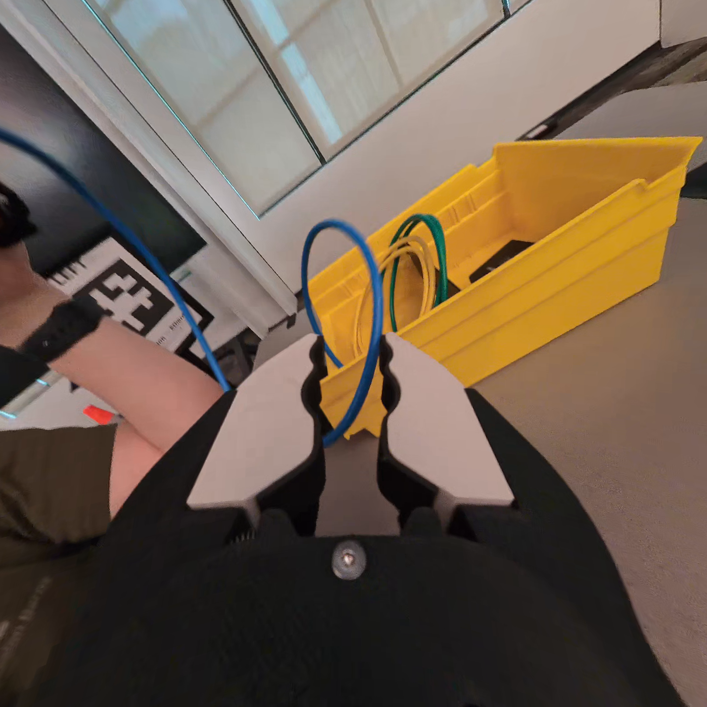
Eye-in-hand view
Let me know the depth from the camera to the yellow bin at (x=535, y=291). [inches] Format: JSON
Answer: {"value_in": 8.3}
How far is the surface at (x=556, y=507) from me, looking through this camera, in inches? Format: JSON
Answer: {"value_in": 2.4}
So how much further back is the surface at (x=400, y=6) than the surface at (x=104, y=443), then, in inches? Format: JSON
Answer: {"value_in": 65.0}
